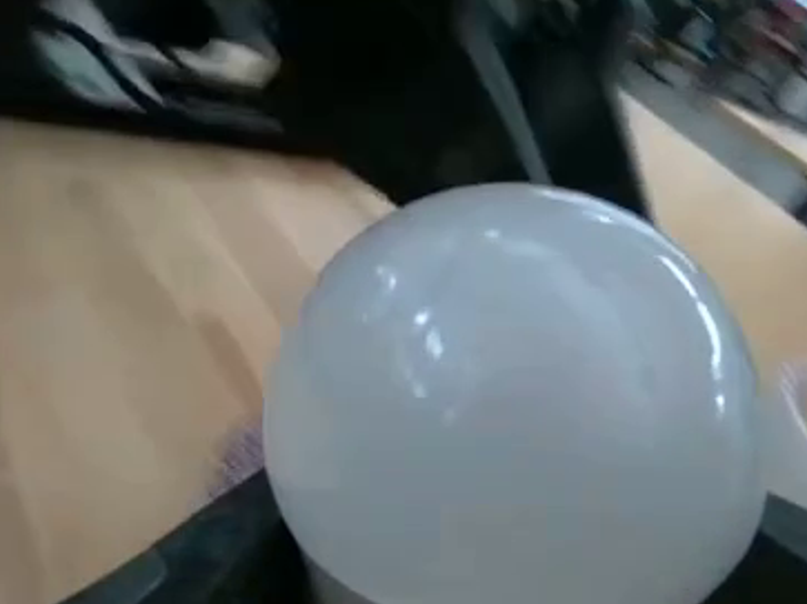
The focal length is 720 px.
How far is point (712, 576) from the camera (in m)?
0.07
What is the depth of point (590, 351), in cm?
6.6
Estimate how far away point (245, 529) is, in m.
0.08
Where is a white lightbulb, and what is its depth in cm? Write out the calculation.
Location: (516, 418)
Endpoints: (275, 496), (758, 456)
Apparent span = √((758 - 275)² + (496 - 456)²) = 485 px
Physical span ≈ 4.9 cm
Depth = focal length × physical span / apparent span = 720 × 4.9 / 485 = 7.3 cm
